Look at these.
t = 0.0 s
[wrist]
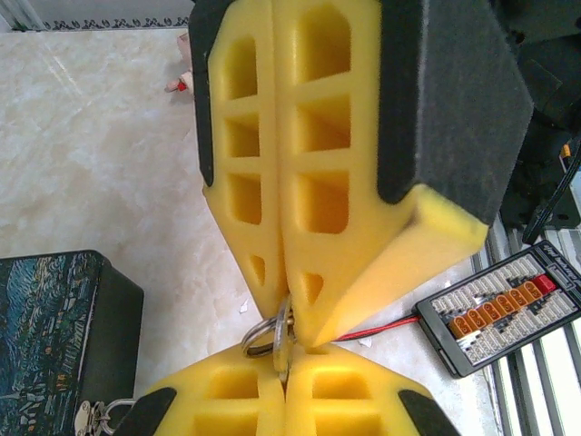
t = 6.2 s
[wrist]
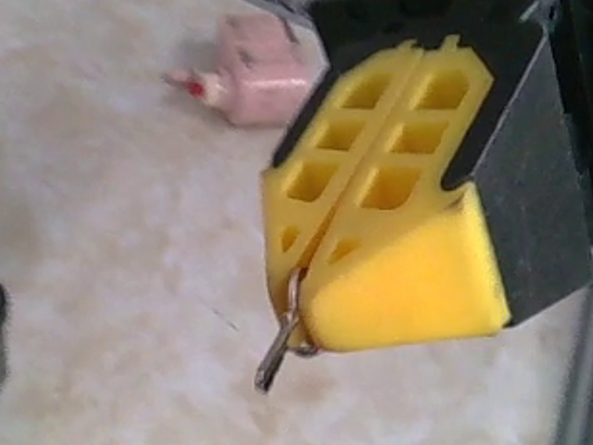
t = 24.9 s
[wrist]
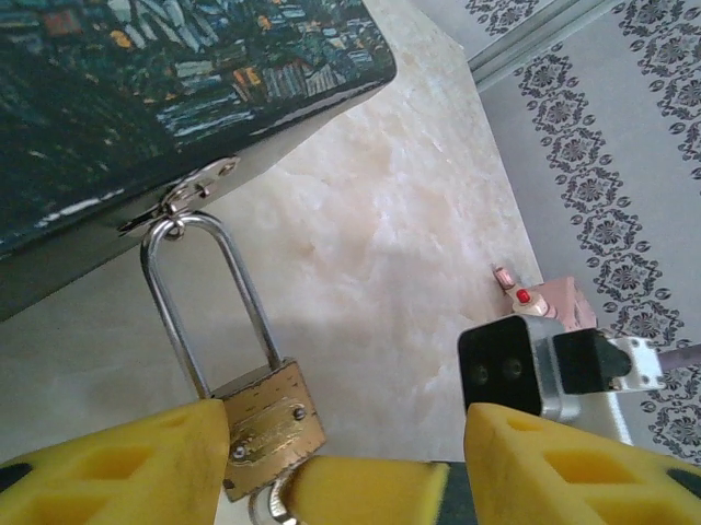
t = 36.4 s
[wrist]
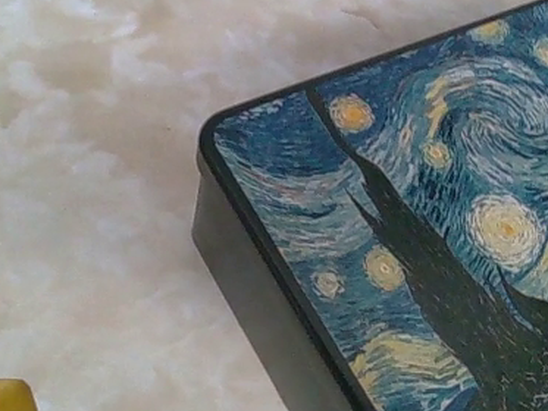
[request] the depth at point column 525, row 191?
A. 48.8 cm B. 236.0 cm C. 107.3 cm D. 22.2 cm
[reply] D
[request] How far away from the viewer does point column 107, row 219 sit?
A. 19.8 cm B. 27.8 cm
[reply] B
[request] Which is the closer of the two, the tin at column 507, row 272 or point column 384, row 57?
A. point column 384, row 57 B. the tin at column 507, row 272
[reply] B
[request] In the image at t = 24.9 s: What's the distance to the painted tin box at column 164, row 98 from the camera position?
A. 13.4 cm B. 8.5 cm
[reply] B
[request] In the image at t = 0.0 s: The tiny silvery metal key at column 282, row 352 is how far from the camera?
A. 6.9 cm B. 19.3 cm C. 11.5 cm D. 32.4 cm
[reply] A
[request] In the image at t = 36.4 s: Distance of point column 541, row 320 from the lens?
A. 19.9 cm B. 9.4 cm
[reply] A
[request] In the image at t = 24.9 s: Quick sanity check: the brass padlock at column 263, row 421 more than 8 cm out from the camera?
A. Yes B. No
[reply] A
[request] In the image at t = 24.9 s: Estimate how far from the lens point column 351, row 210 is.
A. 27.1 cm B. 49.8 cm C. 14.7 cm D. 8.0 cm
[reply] A
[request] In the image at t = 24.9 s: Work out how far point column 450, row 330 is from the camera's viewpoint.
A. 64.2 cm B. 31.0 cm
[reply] B
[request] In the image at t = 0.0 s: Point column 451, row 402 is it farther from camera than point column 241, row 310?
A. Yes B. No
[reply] B
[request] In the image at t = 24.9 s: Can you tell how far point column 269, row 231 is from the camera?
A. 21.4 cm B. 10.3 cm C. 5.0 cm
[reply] A
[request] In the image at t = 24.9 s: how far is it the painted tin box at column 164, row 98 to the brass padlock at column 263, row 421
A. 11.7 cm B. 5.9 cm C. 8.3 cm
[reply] C
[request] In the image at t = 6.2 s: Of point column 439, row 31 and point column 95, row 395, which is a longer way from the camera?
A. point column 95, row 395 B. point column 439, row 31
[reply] A
